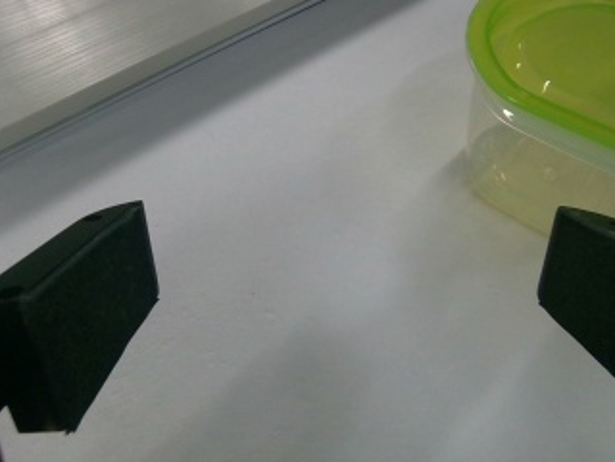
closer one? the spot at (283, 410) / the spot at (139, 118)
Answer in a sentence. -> The spot at (283, 410) sits closer.
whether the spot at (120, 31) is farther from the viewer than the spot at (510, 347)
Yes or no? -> yes
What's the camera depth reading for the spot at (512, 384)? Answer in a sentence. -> That's 13 centimeters.
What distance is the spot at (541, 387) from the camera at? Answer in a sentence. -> I'd estimate 13 centimeters.
